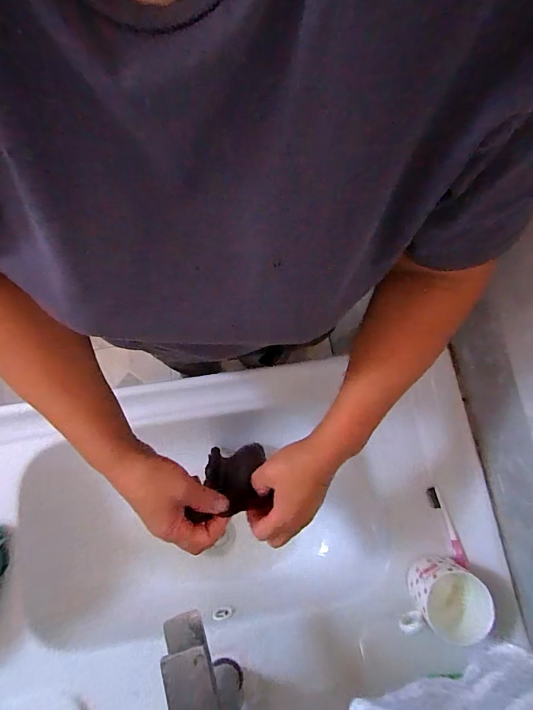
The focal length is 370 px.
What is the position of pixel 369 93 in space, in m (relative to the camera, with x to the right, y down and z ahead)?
(0.046, -0.117, 0.164)

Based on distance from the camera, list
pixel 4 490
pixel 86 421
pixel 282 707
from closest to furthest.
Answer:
pixel 86 421 → pixel 282 707 → pixel 4 490

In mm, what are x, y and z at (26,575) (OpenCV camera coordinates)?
(-343, 316, 525)

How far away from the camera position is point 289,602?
0.555 meters

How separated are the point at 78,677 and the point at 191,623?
0.823 feet

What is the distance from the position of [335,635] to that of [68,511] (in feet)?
1.450

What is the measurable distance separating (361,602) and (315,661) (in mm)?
98

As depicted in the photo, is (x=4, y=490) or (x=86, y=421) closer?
(x=86, y=421)

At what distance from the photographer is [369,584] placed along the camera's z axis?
53.3 cm

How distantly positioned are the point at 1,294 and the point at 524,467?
1.931 ft

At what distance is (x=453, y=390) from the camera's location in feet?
1.798

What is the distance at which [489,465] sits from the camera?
1.690 ft

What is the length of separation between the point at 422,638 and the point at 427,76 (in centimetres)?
58.8

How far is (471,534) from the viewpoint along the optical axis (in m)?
0.561

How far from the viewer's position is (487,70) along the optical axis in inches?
6.07

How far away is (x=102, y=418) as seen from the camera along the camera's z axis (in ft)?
1.162

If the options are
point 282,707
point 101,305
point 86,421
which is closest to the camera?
point 101,305

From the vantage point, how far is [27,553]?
0.534 m

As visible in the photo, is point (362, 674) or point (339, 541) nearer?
point (362, 674)

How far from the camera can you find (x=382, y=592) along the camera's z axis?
1.710ft

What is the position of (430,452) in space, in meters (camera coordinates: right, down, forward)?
(0.251, 0.149, 0.560)

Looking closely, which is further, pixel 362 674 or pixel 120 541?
pixel 120 541

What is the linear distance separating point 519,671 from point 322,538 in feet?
1.452
